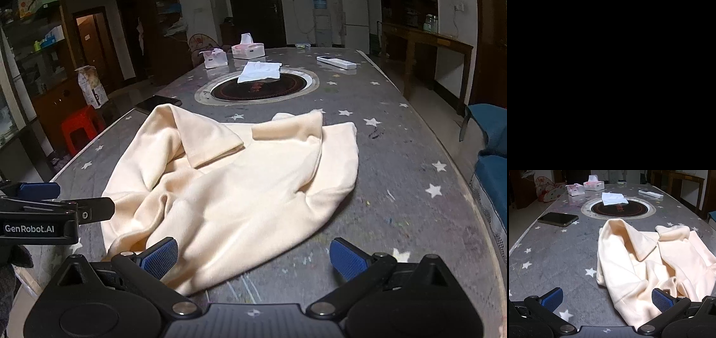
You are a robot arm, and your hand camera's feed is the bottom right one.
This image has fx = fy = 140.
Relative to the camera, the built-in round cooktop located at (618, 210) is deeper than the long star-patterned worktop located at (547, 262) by 25.1 centimeters.
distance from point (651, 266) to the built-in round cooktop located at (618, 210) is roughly 36.1 centimeters
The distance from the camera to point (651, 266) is 23.7 centimeters.
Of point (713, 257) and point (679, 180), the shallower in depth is point (713, 257).
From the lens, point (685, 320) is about 5.9 centimeters away.
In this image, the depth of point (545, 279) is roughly 24.6 centimeters.
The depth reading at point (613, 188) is 88.7 centimeters.
